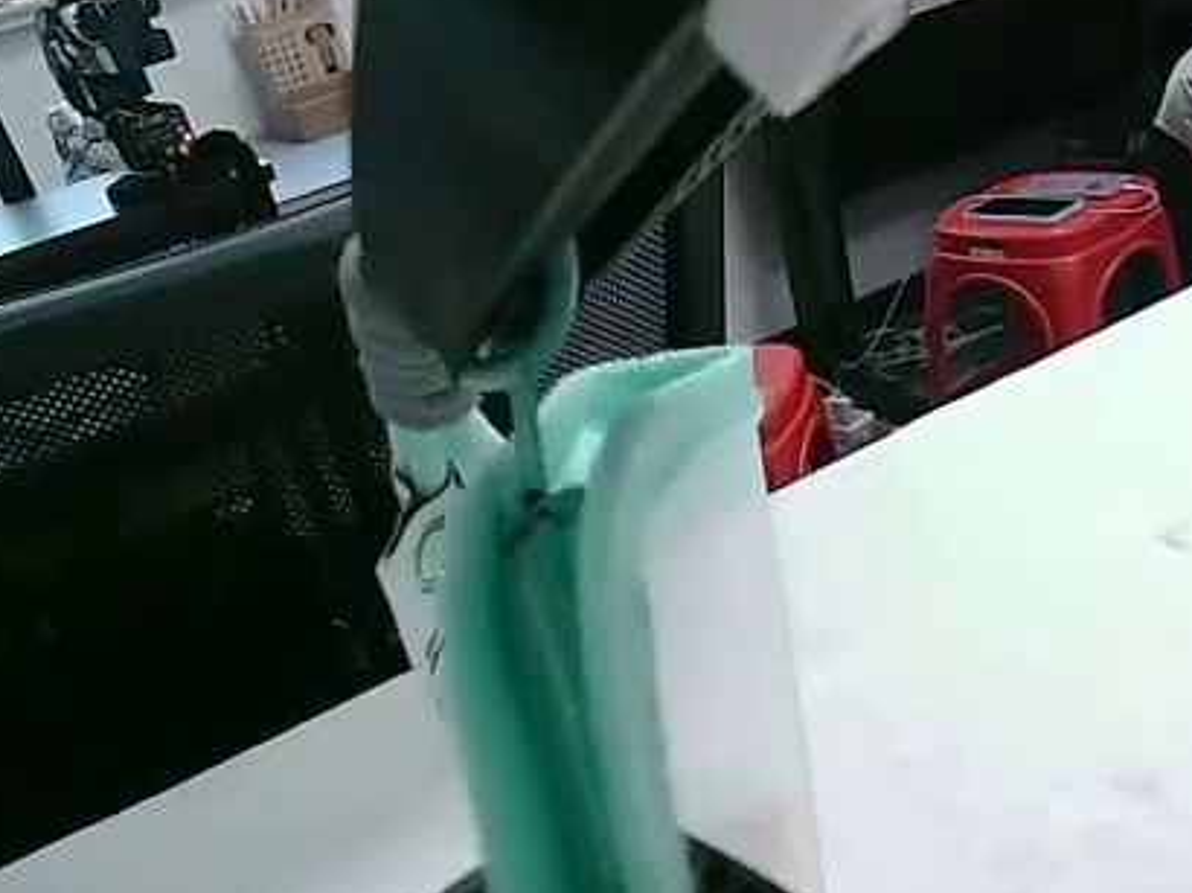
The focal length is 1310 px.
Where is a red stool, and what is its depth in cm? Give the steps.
Position in the image: (1062, 239)
Edge pixels: (926, 314), (1160, 203)
Span in the image = √((1160 − 926)² + (314 − 203)²) = 259 px
True span ≈ 30.6 cm
Depth = focal length × true span / span in the image = 1310 × 30.6 / 259 = 154.8 cm
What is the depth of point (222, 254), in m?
0.442
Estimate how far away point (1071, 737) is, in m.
0.407
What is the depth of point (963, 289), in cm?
164.4
